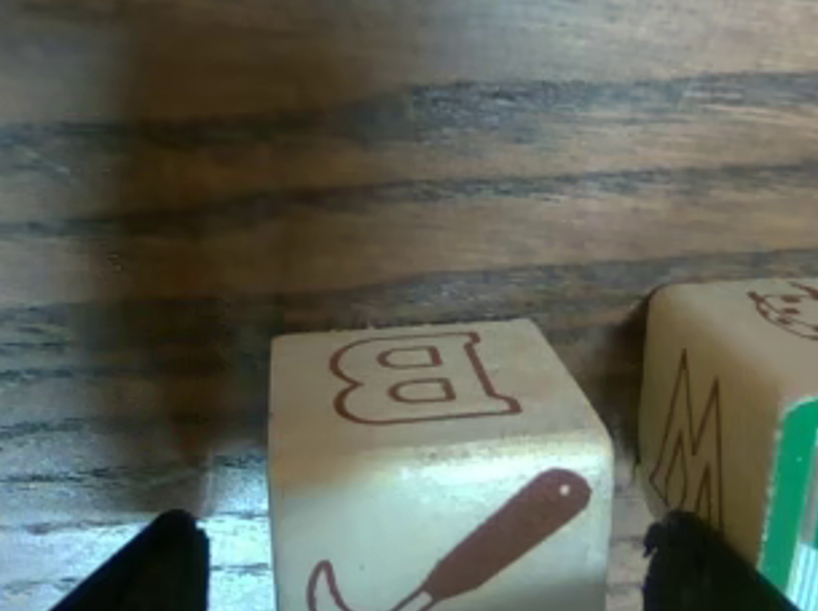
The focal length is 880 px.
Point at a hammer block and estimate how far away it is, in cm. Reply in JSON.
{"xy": [441, 440], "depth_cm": 7.5}
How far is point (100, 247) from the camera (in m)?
0.096
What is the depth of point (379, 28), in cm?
9.3
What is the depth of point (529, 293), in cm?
10.5
